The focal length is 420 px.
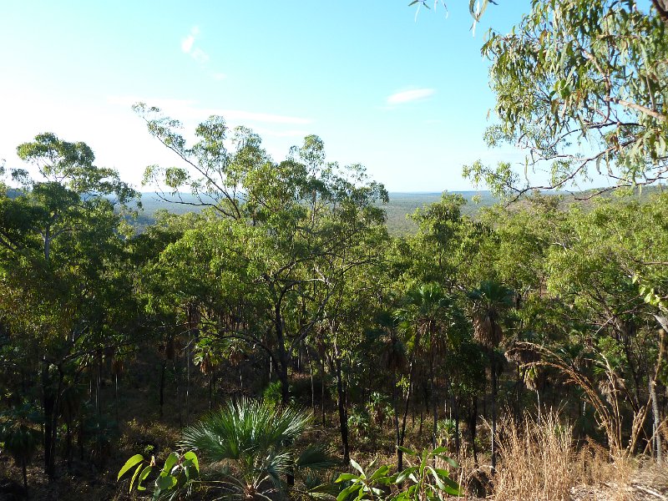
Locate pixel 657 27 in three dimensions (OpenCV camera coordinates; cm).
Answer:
(364, -251, 469)

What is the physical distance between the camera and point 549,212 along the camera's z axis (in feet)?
77.7

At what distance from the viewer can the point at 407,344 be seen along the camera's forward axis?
16.3 metres

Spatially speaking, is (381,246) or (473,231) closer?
(381,246)

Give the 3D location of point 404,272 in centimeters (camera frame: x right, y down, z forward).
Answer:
(323, 101, 1909)

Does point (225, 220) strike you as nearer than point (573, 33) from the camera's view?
No

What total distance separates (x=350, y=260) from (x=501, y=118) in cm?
986

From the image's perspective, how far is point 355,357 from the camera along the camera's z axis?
62.8ft

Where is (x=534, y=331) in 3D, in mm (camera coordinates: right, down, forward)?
(9632, 3865, 19984)

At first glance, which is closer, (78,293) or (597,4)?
(597,4)

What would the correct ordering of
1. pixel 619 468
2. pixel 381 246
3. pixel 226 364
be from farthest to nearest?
pixel 226 364 → pixel 381 246 → pixel 619 468

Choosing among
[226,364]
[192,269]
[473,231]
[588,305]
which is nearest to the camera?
[192,269]

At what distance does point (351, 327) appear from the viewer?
1805 cm

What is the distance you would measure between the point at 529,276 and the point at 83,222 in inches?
818

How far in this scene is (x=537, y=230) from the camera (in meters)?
21.8

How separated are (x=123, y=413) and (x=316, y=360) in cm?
1165

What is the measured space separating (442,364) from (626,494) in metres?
14.3

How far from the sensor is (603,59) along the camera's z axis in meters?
5.61

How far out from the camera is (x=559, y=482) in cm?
444

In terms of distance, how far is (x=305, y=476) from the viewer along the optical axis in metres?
15.8

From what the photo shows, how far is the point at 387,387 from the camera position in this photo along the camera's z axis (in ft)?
89.5

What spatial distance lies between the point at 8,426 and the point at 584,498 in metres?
16.7

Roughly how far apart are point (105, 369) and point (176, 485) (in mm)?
28628
